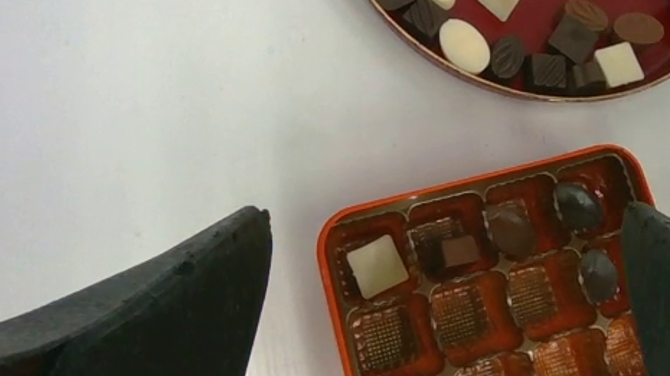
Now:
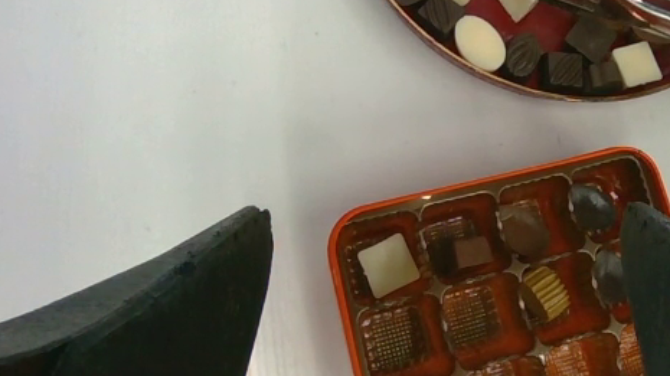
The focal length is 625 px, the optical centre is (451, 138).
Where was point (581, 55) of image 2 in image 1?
[564, 56]
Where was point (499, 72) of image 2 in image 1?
[484, 74]
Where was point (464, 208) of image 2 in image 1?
[452, 208]
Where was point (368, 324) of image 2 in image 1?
[358, 325]
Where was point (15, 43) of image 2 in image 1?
[2, 53]
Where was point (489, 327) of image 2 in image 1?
[478, 326]
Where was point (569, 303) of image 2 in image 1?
[557, 300]
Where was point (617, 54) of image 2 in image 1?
[599, 54]
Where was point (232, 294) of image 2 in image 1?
on the gripper
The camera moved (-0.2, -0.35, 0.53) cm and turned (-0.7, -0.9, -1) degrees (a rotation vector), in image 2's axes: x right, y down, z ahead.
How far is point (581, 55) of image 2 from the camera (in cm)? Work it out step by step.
Same point in image 1: (564, 56)
Lens distortion: small
Without the rotation = (564, 56) rotated by (0.7, 0.9, 1) degrees = (576, 50)
Disparity in x = 576 - 581 = -5 px, too small to triangulate
Depth by eye ≈ 40.0 cm
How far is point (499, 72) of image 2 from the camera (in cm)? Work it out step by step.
Same point in image 1: (484, 74)
Lens distortion: small
Without the rotation = (484, 74) rotated by (0.7, 0.9, 1) degrees = (495, 67)
Disparity in y = 67 - 72 = -5 px, too small to triangulate
Depth by eye ≈ 39.7 cm
